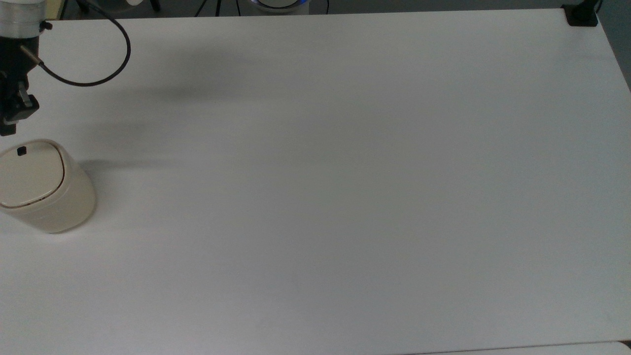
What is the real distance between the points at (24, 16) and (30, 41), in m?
0.046
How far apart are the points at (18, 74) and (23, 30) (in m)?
0.069
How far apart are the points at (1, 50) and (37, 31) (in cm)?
5.0
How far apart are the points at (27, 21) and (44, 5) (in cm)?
3.2
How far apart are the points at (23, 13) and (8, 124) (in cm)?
19.6
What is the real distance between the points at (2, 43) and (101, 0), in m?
0.136
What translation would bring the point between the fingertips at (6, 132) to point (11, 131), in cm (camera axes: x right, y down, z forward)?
1.4, 0.0, -1.0
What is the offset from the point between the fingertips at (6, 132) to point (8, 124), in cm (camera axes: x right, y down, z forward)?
1.9, -0.9, -2.1
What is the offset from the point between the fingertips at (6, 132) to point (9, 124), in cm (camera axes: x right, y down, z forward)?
1.9, -1.0, -2.1
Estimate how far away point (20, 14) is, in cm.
55.1
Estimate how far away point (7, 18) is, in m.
0.546
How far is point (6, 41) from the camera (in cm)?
57.5
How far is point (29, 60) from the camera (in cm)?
60.5
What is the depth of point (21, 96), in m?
0.615
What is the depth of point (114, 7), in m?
0.604
